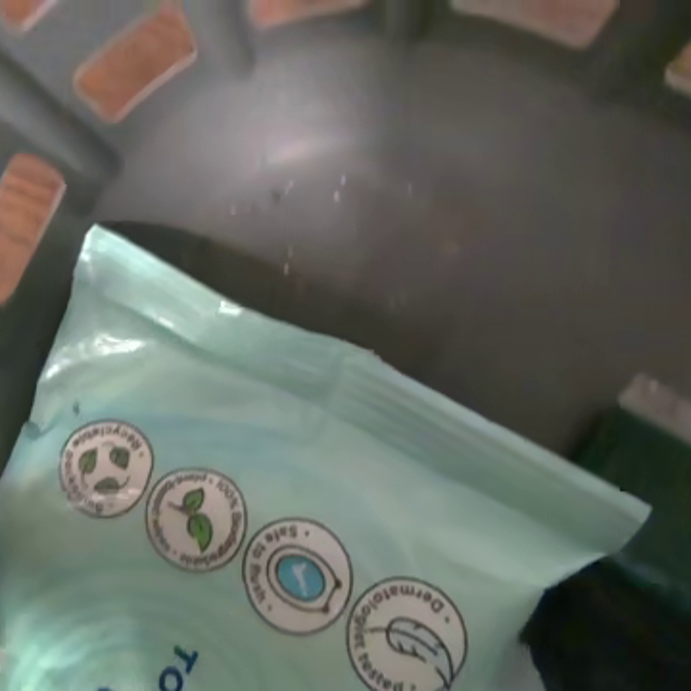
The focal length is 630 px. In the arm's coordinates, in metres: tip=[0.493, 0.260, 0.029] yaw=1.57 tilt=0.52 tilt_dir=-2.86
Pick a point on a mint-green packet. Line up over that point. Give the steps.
Mint-green packet: pixel (271, 526)
Spot straight below the gripper: (250, 567)
Error right in the picture ≈ 0.005 m
Error up in the picture ≈ 0.009 m
Picture right, in the arm's axes = (cos(yaw), sin(yaw)) = (cos(1.57), sin(1.57)) = (0.001, 1.000)
Picture up, in the arm's axes = (-sin(yaw), cos(yaw)) = (-1.000, 0.001)
Move = error right · picture right + error up · picture up = 0.005 · (0.001, 1.000) + 0.009 · (-1.000, 0.001) = (-0.009, 0.005) m
Target = tip + move = (0.493, 0.260) + (-0.009, 0.005) = (0.484, 0.265) m
Distance to move = √((-0.009)² + 0.005²) = 0.010 m
Lined up before moving (within 0.02 m)? 0.010 < 0.02, so yes
